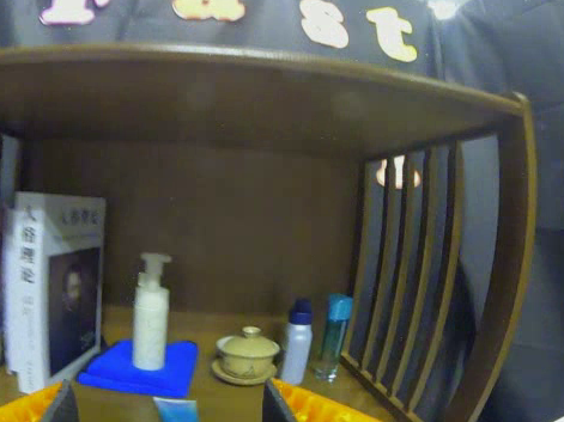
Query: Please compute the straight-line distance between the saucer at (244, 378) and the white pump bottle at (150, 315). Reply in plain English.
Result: Around 148 millimeters.
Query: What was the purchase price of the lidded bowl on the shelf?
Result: The photo cannot show its price.
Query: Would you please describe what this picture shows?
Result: The picture shows a dark wooden shelf with slats on one side, holding various household articles, with parts of an orange gripper visible at the bottom edge.
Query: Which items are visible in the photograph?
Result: Book, pump bottle, blue cloth, lidded bowl, two other bottles, wooden shelf
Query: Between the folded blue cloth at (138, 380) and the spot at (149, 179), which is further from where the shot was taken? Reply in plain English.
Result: The spot at (149, 179) is further.
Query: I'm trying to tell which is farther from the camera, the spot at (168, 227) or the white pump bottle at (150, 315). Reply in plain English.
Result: I think the spot at (168, 227).
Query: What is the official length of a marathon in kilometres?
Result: 42.195 kilometres
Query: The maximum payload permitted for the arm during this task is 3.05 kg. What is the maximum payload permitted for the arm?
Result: 3.05 kg
